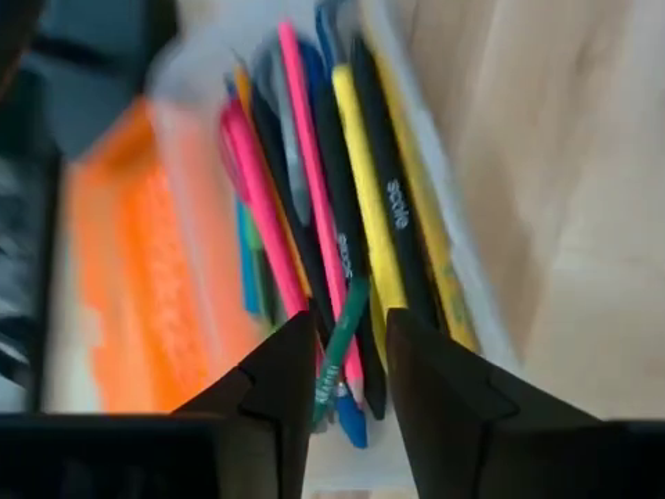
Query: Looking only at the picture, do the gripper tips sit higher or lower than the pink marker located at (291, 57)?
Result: Lower.
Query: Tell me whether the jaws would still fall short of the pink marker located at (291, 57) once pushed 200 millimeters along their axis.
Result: No.
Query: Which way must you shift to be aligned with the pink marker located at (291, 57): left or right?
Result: left
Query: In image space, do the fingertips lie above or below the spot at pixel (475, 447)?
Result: Above.
